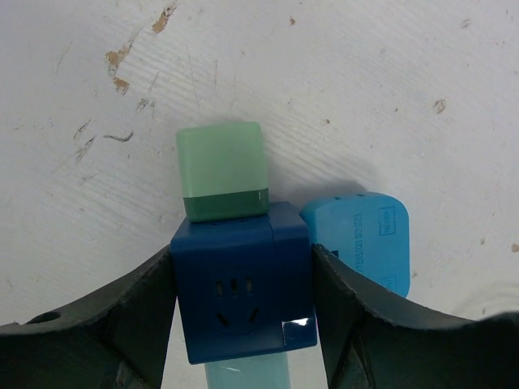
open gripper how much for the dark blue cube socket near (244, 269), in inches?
2.2
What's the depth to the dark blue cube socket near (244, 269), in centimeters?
13.0
